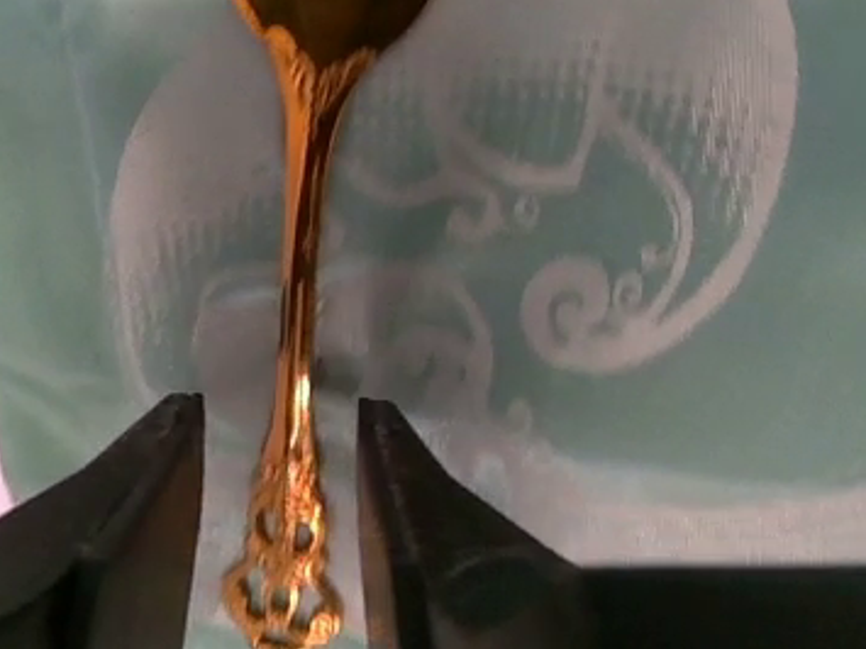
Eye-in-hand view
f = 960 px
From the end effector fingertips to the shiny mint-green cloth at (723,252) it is 6.9 centimeters.
